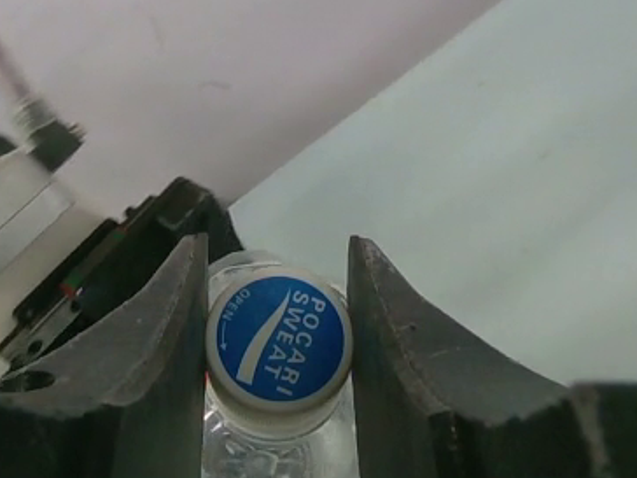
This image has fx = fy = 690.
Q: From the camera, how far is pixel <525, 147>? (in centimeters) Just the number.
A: 64.8
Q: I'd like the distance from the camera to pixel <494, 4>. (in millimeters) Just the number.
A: 875
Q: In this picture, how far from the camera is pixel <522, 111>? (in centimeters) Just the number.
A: 67.9
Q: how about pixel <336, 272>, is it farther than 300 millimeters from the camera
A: Yes.
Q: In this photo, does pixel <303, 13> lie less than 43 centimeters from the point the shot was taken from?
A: No.
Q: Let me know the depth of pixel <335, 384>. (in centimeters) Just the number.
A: 11.8
